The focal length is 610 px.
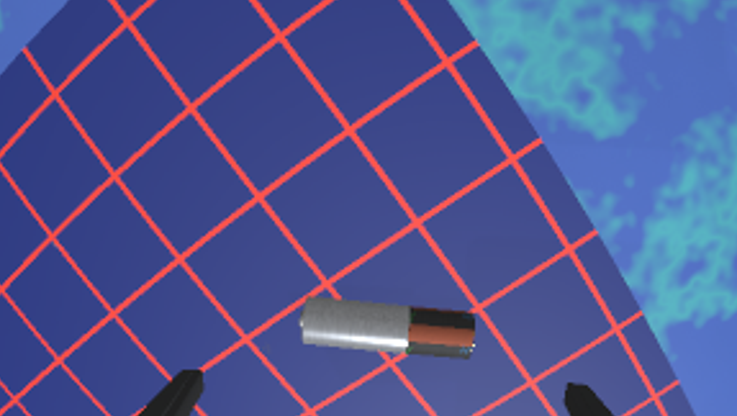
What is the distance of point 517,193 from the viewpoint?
0.173 m

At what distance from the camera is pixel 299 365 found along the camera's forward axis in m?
0.191

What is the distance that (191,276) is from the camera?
18.5 centimetres

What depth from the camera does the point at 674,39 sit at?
0.160 meters

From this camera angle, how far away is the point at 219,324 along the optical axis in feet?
0.618

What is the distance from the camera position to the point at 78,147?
17.6 cm

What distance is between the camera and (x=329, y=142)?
0.172 m

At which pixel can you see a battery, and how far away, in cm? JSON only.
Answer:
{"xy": [389, 327], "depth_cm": 17.1}

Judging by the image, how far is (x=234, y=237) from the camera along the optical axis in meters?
0.181
